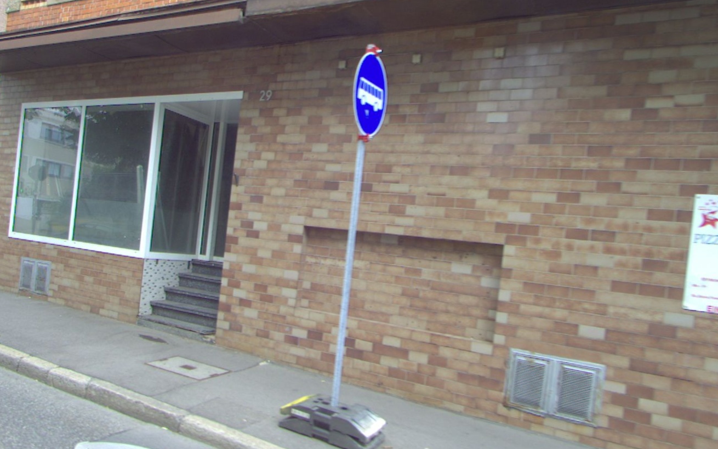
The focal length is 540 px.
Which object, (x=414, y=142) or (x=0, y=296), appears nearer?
(x=414, y=142)

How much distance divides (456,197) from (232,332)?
3.09m

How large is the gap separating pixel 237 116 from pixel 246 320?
9.74 ft

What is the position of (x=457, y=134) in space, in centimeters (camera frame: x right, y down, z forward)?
(96, -85, 553)

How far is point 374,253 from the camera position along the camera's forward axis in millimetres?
5911

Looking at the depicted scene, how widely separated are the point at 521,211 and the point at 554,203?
0.29 meters

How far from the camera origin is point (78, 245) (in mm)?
7827

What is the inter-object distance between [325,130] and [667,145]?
3253 mm

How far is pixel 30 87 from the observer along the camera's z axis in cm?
863

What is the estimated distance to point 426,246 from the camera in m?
5.70

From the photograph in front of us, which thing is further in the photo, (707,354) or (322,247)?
(322,247)

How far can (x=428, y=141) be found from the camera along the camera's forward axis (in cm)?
566

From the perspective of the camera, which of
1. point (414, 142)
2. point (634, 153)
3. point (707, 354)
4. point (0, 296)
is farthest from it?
point (0, 296)

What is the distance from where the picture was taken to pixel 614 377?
478 centimetres

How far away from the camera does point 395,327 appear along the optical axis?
18.6 feet

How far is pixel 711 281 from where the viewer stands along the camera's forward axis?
461 cm

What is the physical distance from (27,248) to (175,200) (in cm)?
283

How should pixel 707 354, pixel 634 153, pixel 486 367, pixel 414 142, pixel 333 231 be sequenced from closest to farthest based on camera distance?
pixel 707 354
pixel 634 153
pixel 486 367
pixel 414 142
pixel 333 231

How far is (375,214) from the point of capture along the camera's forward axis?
5.82 metres

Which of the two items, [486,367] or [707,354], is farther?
[486,367]

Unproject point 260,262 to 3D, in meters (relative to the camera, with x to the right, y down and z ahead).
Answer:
(-1.19, 0.44, 6.39)

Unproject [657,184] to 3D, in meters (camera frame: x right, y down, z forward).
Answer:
(2.46, -0.31, 4.79)

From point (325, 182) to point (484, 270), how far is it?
1.94 metres
